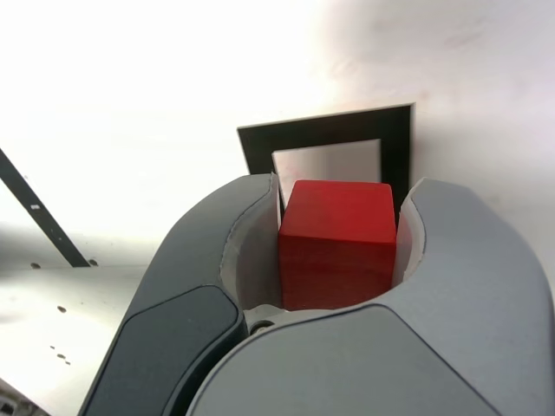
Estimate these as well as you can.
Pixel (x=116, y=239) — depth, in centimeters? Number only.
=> 27.3
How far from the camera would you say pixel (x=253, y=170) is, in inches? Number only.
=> 8.4
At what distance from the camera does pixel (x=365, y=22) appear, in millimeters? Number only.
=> 156
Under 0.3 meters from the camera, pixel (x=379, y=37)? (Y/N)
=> Y
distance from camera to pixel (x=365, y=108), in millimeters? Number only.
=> 180
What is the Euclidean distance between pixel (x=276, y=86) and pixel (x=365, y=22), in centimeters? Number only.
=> 5.2
